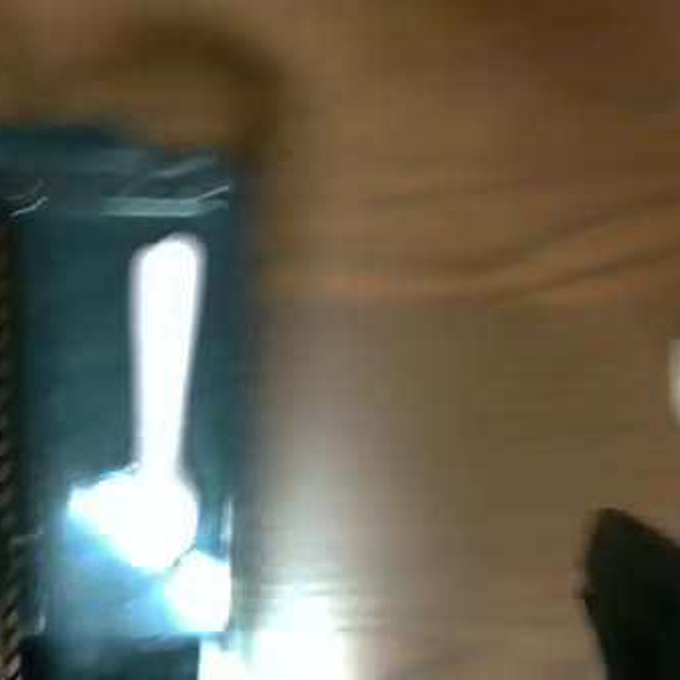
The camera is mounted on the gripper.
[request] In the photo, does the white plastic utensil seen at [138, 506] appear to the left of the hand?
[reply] yes
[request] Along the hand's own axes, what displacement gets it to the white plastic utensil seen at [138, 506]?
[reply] left: 7.4 centimeters, down: 14.8 centimeters, forward: 18.0 centimeters
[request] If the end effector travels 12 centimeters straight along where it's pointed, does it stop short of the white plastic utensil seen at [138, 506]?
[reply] yes
